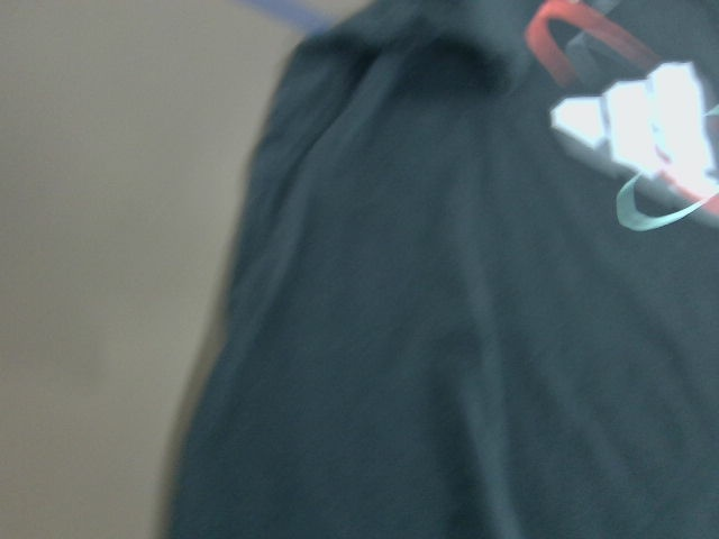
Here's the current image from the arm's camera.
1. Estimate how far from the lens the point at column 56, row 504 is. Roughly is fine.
9 in.
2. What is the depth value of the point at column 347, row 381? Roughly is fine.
11 in.
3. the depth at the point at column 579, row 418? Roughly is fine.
12 in.
